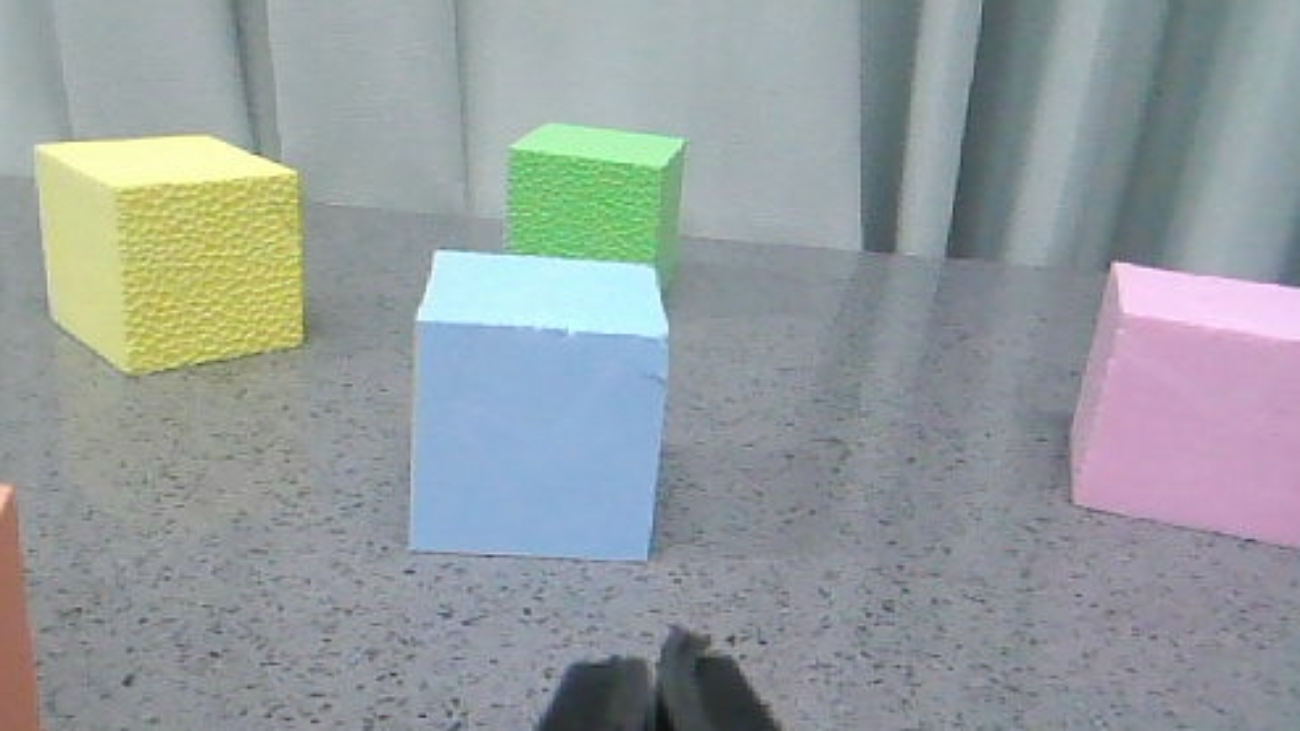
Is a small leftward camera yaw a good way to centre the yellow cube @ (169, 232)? yes
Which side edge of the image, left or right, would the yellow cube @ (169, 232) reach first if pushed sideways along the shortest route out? left
